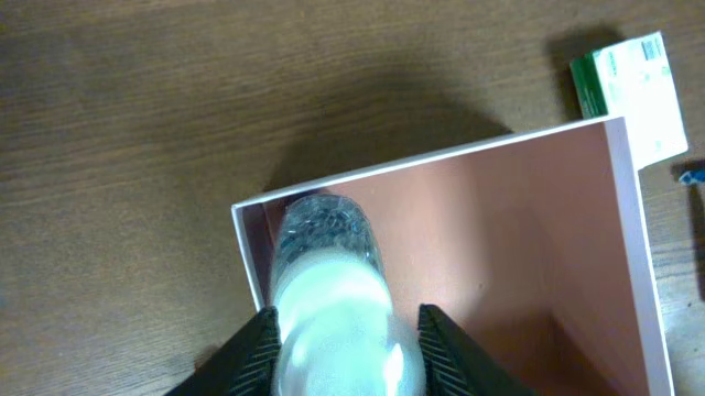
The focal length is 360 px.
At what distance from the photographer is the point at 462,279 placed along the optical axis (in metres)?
0.265

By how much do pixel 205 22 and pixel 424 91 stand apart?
0.508 ft

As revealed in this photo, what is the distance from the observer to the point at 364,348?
0.078 m

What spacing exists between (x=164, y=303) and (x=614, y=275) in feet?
0.925

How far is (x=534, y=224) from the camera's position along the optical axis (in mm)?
266

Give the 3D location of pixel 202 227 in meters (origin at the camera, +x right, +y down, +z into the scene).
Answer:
(-0.103, 0.019, 0.243)

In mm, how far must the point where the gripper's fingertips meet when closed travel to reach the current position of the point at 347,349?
18

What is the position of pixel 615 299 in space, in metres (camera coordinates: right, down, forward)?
(0.151, 0.059, 0.204)

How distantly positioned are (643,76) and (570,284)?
0.150m

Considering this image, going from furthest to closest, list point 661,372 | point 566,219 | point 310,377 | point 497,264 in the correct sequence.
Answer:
1. point 497,264
2. point 566,219
3. point 661,372
4. point 310,377

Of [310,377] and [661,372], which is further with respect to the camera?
[661,372]

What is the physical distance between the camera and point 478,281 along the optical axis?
26.6 cm

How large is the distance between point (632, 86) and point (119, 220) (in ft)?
1.172

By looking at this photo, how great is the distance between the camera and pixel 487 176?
260 mm

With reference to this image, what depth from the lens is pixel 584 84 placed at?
0.251 metres

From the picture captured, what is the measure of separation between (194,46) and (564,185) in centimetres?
25.7

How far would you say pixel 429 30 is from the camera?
25.1 cm

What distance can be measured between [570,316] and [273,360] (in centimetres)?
24.4

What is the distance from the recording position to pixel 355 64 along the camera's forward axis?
0.247 meters

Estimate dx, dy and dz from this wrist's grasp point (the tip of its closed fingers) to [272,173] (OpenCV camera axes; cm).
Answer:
(-5.4, -5.1, 15.0)

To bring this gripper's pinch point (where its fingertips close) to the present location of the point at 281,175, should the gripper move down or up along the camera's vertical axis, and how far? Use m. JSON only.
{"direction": "up", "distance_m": 0.050}

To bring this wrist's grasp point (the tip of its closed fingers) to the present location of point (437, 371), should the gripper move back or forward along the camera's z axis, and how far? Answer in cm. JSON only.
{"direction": "back", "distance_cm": 1.8}

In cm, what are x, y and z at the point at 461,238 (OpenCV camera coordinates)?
(7.9, 2.9, 26.2)

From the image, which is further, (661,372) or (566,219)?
(566,219)

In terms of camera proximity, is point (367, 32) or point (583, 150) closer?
point (583, 150)

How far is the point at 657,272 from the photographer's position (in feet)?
0.929

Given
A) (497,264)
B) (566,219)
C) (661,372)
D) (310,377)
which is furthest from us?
(497,264)
